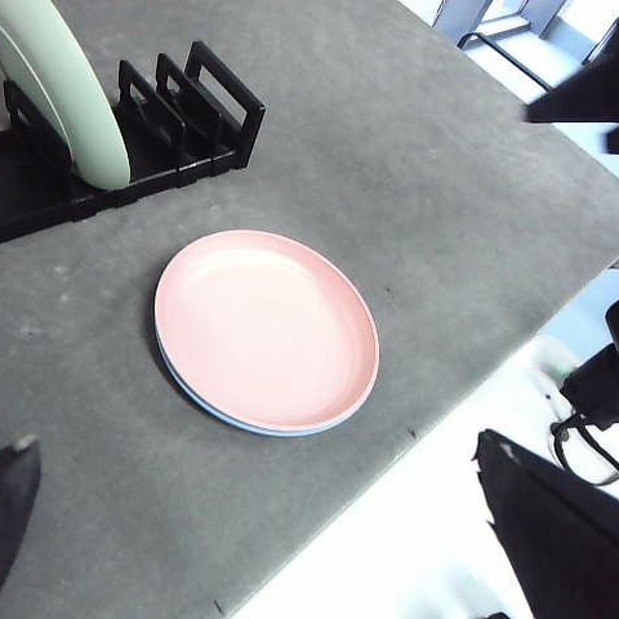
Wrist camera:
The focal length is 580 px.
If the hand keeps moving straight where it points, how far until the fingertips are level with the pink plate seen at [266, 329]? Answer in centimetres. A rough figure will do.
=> The approach-axis offset between the TCP and the pink plate seen at [266, 329] is 38 cm.
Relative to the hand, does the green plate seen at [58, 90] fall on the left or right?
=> To reach the green plate seen at [58, 90], the hand has to go left.
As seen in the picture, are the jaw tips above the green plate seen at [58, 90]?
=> No.
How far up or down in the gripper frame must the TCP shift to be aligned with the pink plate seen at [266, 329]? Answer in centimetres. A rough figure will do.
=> For the arm to point straight at the pink plate seen at [266, 329], its up/down shift in the end effector's frame is 13 cm down.
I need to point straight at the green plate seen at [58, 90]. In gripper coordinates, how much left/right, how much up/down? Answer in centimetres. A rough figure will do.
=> In the gripper's own frame, pointing the fingers straight at the green plate seen at [58, 90] calls for a shift of 14 cm left and 7 cm up.
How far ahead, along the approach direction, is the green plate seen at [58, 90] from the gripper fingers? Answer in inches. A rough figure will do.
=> Moving straight along its axis, the tool tip reaches the level of the green plate seen at [58, 90] after 13 in.
